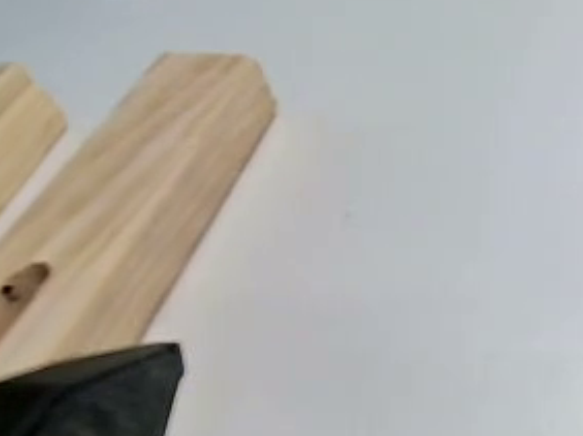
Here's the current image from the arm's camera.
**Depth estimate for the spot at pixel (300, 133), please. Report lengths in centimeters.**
about 20.3 centimeters

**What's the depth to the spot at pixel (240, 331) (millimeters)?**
about 145 millimeters

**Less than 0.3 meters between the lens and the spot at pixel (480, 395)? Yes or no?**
yes

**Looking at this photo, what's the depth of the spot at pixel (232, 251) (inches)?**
about 6.6 inches

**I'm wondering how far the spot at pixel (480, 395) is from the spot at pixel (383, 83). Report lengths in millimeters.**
about 125 millimeters

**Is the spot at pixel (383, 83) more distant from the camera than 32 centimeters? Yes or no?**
no

